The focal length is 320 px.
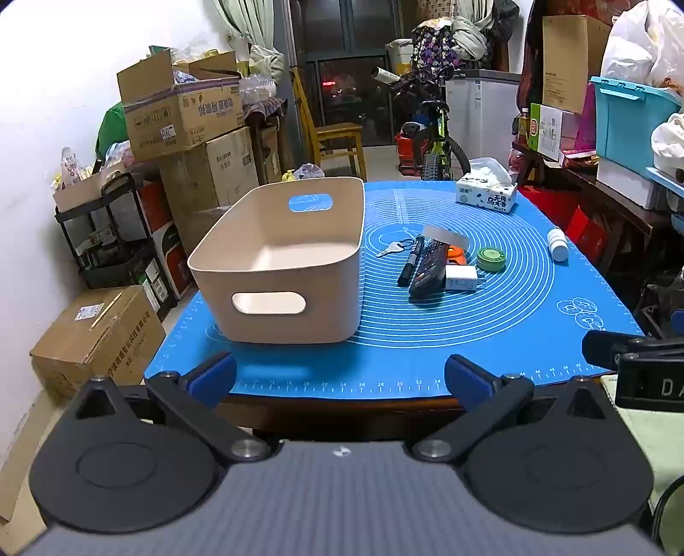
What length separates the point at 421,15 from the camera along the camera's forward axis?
2010 millimetres

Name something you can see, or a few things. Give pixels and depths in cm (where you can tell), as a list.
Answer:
- blue mat (491, 316): 38.3 cm
- black marker (411, 263): 48.0 cm
- bicycle (432, 141)
- empty beige bin (295, 261)
- white bottle (558, 244): 45.1 cm
- chair (334, 132): 207.8 cm

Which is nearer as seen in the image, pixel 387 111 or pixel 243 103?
pixel 243 103

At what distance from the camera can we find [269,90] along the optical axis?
1.577m

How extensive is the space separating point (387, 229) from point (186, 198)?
2.886ft

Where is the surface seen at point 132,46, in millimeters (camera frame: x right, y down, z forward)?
(-1213, -1335, 1134)

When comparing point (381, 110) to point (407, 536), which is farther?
point (381, 110)

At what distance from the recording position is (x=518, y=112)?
52.83 inches

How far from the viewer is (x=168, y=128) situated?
0.860 meters

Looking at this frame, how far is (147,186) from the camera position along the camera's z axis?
40.90 inches

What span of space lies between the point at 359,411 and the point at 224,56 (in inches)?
58.32

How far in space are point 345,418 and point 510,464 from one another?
11.17 inches

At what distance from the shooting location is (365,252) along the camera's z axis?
551 millimetres

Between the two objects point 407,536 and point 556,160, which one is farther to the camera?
point 556,160

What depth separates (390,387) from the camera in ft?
1.032

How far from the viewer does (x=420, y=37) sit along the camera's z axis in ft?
5.952

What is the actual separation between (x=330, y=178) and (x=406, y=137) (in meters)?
2.055

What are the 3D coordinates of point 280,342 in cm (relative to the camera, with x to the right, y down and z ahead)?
(-7.7, 7.4, 37.0)
